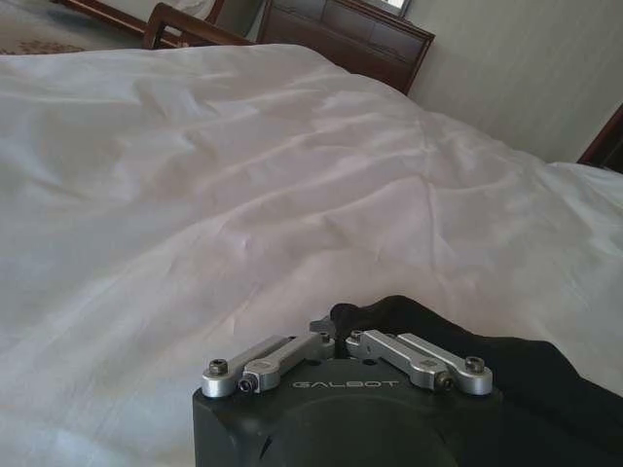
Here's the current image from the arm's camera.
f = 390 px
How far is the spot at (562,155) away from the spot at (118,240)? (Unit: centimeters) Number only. 361.4
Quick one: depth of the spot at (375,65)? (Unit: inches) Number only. 102.5
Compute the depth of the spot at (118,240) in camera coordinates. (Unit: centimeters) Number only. 24.1
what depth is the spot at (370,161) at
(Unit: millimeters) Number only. 532
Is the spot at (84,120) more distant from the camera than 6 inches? Yes.
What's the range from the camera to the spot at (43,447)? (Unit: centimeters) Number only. 13.5
